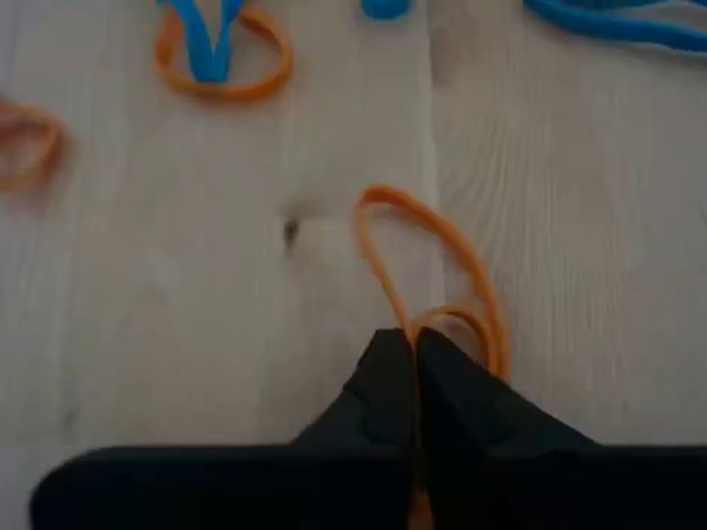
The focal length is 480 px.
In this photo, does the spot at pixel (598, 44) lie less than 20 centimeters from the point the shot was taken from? Yes.
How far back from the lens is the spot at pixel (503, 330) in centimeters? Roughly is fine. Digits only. 10
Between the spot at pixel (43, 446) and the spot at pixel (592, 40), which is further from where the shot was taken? spot at pixel (592, 40)
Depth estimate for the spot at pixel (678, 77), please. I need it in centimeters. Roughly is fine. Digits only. 12
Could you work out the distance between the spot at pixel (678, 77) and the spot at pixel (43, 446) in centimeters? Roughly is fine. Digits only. 18
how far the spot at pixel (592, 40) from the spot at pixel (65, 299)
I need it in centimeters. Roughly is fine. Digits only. 15
